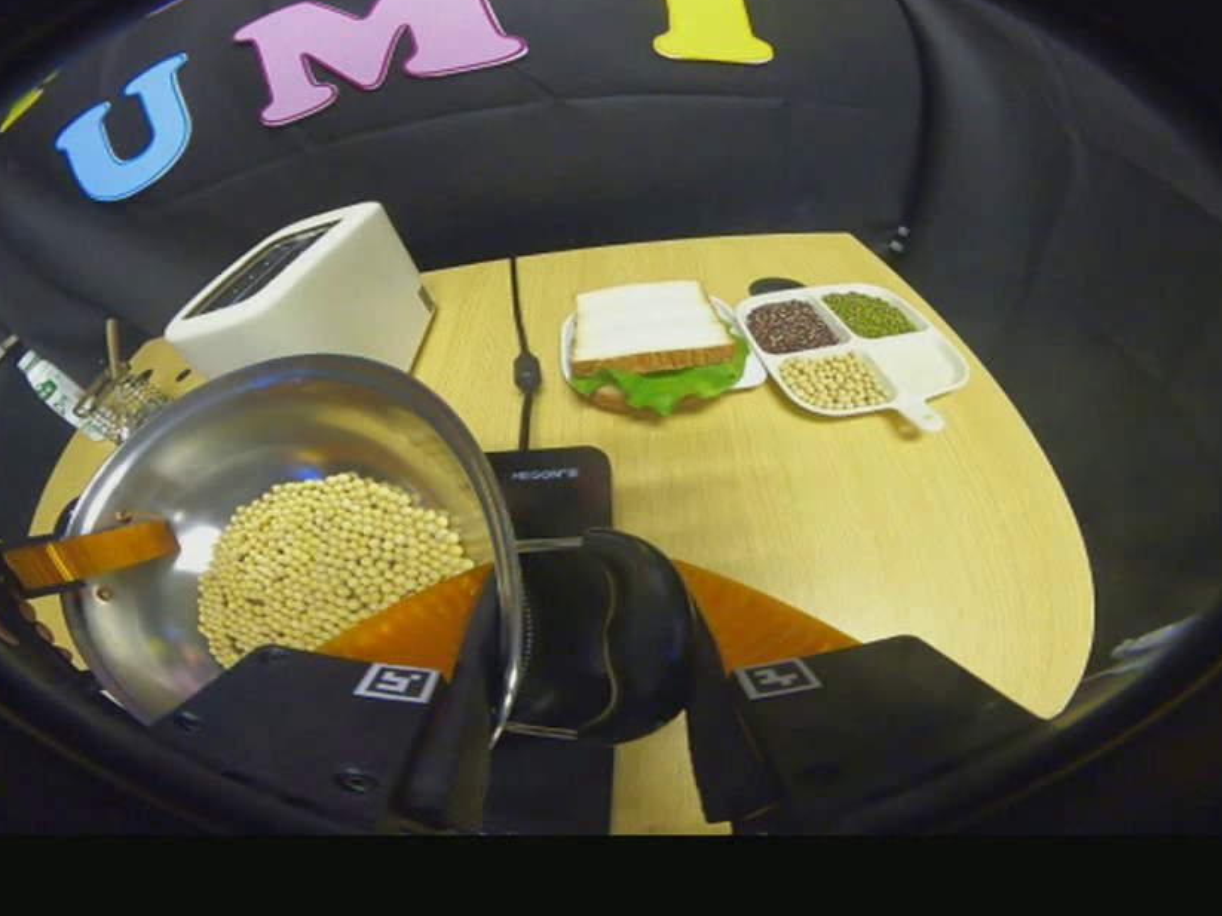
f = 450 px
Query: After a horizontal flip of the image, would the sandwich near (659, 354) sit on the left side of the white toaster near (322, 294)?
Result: Yes
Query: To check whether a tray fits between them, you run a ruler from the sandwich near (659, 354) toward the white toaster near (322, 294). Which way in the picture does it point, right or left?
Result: Left
